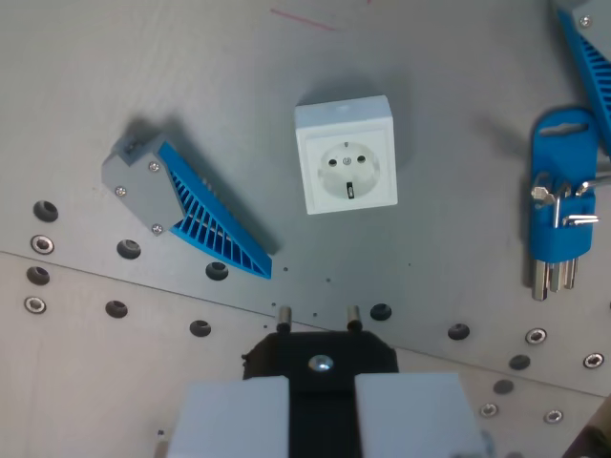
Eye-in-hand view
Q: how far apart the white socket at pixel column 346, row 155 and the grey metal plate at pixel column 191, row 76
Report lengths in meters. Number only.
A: 0.116
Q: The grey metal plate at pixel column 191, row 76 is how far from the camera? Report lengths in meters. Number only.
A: 0.392
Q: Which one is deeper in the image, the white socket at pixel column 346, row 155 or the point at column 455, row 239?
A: point at column 455, row 239
